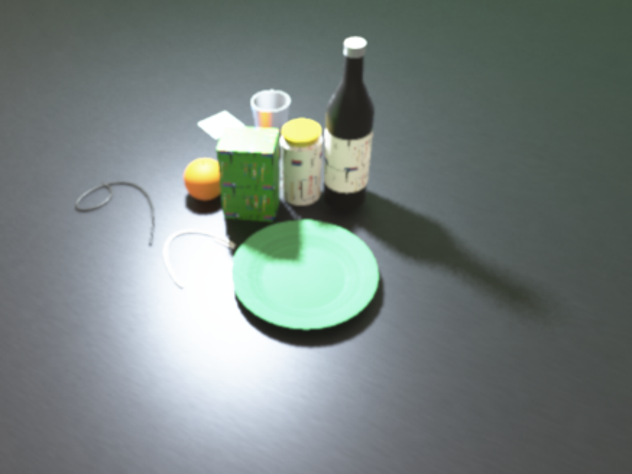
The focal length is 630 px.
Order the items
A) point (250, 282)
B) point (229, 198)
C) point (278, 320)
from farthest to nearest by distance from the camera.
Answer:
point (229, 198) > point (250, 282) > point (278, 320)

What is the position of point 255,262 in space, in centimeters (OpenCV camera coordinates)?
(-10.0, 4.1, 102.2)

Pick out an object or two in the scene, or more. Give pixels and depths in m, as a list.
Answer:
- bottle (349, 133): 1.017 m
- box (249, 172): 1.030 m
- cup (269, 104): 1.246 m

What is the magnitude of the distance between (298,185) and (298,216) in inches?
2.20

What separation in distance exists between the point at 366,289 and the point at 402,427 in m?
0.218

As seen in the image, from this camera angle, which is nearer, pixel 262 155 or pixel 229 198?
pixel 262 155

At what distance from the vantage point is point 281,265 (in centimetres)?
102.7

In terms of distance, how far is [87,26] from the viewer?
164.8 cm

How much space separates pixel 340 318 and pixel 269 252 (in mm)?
181

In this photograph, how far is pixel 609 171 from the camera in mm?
1221

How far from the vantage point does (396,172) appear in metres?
1.209

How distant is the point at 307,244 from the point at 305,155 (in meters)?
0.149

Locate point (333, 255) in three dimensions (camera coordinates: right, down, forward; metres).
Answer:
(0.026, 0.029, 1.045)

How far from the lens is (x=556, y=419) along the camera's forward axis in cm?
85.9

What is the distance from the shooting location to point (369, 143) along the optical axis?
105.5cm

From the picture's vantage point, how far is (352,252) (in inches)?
40.94

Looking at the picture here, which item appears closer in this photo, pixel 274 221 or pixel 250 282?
pixel 250 282

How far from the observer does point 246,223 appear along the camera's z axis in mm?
1101
